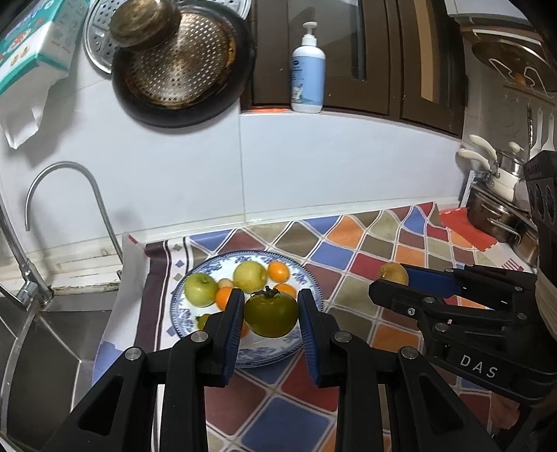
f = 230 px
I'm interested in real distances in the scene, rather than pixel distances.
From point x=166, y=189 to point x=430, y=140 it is 24.2in.
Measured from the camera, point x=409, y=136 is 17.0in away.
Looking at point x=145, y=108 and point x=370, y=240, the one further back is point x=370, y=240.
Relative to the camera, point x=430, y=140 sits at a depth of 17.9in.
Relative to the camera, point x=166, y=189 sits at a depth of 14.0in.
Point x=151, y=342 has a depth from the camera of 9.2in.
